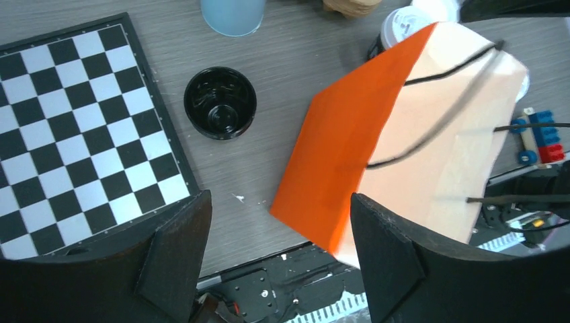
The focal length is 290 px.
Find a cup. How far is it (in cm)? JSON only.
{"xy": [232, 16], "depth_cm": 44.0}
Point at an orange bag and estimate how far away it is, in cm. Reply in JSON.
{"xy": [371, 116], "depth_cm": 25.1}
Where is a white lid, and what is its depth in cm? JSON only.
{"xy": [409, 19], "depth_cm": 43.9}
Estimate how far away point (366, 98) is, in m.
0.28
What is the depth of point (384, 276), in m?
0.10
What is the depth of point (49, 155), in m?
0.41
